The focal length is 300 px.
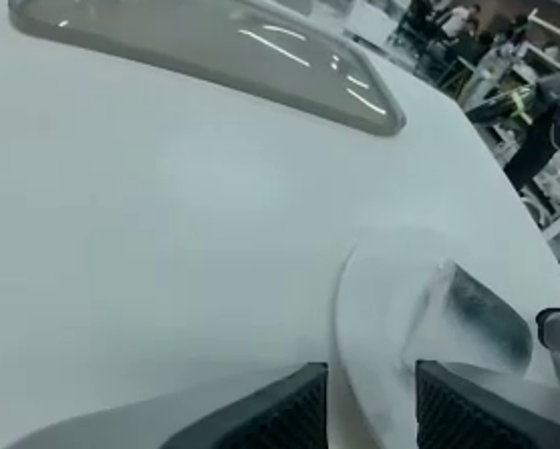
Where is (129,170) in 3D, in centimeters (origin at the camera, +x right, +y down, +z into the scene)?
(-7.3, -2.5, 14.7)

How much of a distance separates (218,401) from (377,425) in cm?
6.1

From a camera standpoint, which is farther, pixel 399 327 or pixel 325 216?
pixel 325 216

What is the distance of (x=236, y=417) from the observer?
7.3cm

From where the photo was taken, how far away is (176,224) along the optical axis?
13.8 centimetres

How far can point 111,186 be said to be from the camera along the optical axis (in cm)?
13.8

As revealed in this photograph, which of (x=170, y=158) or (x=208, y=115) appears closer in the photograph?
(x=170, y=158)

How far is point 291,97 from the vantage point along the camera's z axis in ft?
0.772

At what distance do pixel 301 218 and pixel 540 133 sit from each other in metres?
1.585

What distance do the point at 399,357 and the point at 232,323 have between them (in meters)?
0.070

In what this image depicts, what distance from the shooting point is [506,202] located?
29.2 cm

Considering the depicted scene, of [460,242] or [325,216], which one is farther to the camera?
[460,242]

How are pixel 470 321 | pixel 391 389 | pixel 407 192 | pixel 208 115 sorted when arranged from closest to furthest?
pixel 391 389 < pixel 470 321 < pixel 208 115 < pixel 407 192

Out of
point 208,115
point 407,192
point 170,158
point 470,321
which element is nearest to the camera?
point 470,321

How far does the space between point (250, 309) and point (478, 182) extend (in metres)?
0.298

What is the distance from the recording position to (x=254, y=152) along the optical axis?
0.186m

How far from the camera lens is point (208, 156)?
0.561 ft

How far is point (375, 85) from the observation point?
33.3cm

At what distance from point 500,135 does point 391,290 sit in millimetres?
4568

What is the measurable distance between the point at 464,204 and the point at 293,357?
0.715 ft

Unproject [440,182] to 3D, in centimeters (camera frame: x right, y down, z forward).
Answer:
(14.6, -3.9, 25.1)

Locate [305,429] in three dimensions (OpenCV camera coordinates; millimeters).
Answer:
(5, 69, 93)

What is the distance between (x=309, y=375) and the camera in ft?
0.337
